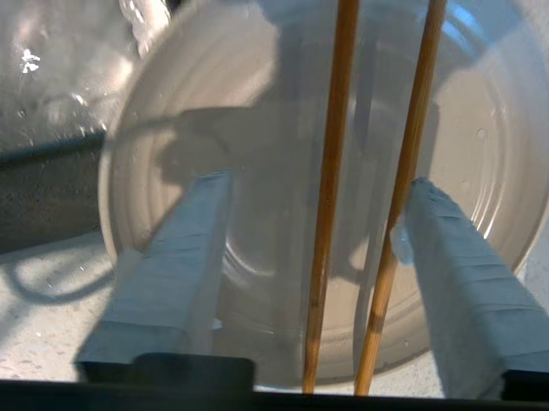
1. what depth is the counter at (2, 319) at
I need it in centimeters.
Maybe 18.5 cm.
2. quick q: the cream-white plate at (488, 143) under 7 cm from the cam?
No
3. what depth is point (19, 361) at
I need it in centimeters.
Roughly 19.4 cm.
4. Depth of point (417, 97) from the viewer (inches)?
Estimated at 6.5 in.
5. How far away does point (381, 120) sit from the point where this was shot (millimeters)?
It's roughly 176 mm from the lens.
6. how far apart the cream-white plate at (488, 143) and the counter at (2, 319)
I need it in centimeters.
The distance is about 25.8 cm.
